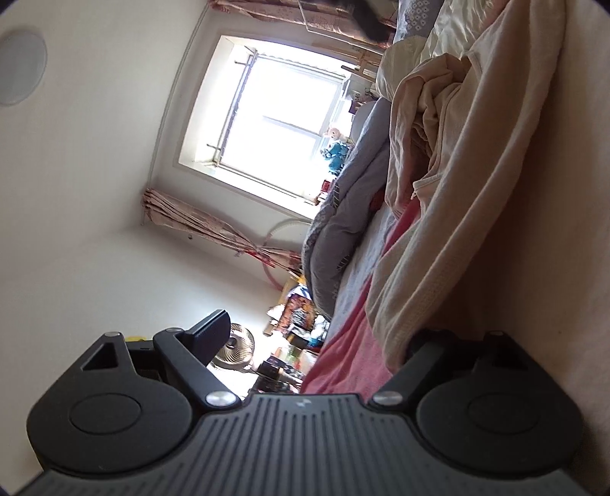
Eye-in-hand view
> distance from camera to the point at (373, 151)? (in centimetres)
85.5 centimetres or so.
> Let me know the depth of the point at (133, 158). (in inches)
That's 89.9 inches.
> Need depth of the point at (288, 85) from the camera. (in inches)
About 110.8 inches.
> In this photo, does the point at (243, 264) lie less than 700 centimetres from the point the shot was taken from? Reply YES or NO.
YES
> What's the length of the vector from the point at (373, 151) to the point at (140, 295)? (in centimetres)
Just about 194.1 centimetres.
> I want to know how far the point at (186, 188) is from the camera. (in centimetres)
Estimated at 272.6 centimetres.
